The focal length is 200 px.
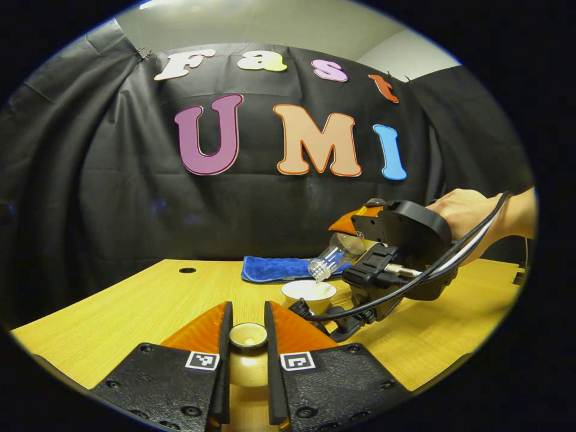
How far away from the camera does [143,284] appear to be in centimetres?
33.1

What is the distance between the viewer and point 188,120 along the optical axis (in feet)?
1.736

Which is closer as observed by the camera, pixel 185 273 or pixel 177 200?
pixel 185 273

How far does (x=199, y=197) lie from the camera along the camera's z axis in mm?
593

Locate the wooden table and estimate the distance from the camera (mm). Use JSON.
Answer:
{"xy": [136, 305], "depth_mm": 227}

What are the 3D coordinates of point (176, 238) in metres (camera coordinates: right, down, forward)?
(-0.382, 0.088, 0.585)

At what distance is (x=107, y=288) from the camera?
0.251 m

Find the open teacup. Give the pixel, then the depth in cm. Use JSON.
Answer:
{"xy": [309, 293], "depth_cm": 27.2}

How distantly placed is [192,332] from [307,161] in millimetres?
631

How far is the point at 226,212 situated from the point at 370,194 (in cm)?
53.9

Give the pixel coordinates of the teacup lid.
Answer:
(247, 335)

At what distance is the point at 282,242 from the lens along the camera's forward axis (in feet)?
2.185

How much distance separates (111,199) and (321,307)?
698 millimetres

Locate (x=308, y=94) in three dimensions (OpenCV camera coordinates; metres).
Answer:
(0.109, -0.549, 0.633)

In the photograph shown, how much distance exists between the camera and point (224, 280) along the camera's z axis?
0.439m

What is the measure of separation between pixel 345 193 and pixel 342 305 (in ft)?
1.553

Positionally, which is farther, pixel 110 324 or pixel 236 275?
pixel 236 275

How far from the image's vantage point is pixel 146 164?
0.528 meters

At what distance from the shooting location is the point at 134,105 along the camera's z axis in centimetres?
46.2

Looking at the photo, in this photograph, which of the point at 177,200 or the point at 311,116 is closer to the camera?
the point at 177,200
